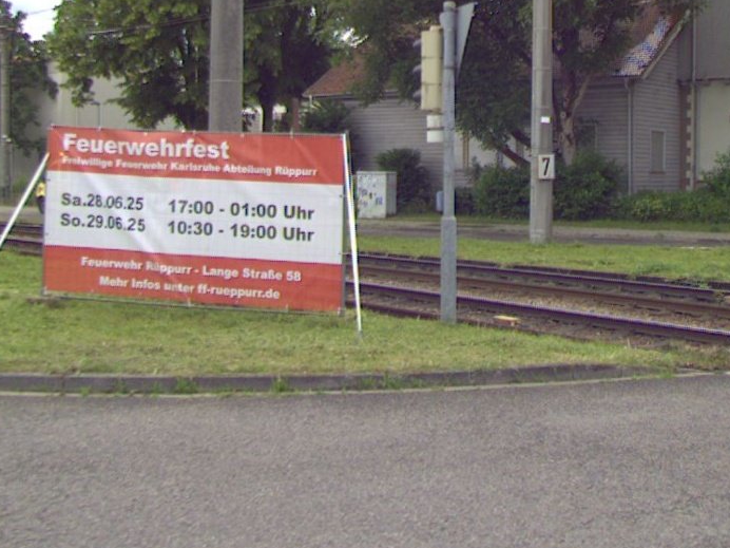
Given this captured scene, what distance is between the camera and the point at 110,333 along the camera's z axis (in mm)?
8879

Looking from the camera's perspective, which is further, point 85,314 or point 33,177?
point 33,177

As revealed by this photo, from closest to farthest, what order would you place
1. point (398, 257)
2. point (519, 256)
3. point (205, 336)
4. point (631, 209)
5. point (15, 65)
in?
point (205, 336), point (519, 256), point (398, 257), point (631, 209), point (15, 65)

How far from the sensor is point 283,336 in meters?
8.86

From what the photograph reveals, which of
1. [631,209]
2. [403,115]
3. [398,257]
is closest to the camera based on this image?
[398,257]

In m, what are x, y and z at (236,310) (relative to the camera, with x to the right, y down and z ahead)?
(-1.28, 0.34, 10.74)

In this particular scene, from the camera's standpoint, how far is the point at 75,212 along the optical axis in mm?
11491

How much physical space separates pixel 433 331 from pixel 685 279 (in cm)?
815

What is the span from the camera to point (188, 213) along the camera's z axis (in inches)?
440

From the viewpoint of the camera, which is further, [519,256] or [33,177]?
[519,256]

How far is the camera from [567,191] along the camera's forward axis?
32.6 m

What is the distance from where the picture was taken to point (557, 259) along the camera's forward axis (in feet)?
62.8

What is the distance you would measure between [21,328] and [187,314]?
6.03 ft

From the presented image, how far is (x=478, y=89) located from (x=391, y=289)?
714 inches

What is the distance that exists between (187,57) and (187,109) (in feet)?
9.10

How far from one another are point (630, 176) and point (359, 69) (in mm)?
13476

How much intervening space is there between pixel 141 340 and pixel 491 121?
2566 centimetres

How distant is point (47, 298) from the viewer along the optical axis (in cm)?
1133

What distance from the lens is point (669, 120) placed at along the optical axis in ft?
117

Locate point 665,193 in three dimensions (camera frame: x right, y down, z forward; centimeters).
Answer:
(927, -237, 3187)

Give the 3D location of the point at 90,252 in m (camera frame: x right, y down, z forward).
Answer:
(-2.97, -0.23, 11.52)

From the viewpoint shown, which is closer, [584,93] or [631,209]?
[631,209]

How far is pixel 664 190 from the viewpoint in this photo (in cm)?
3237
